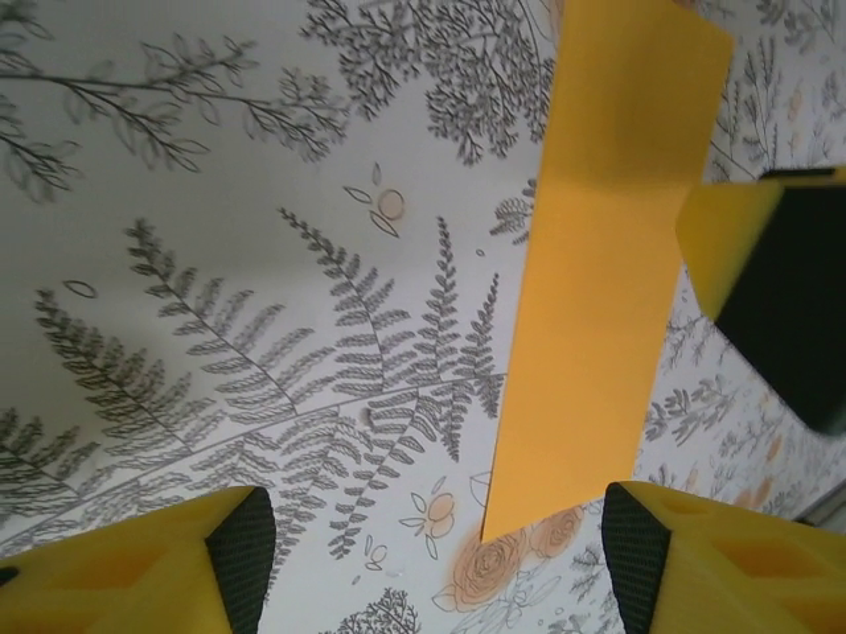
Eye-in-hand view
What forward advance puts the fingertips level with the paper at (607, 263) in inches?

4.3

Relative to the gripper's current aim, how far over and up or down is the paper at (607, 263) in inches? Use signs: + is left and down.

-2.5, -0.3

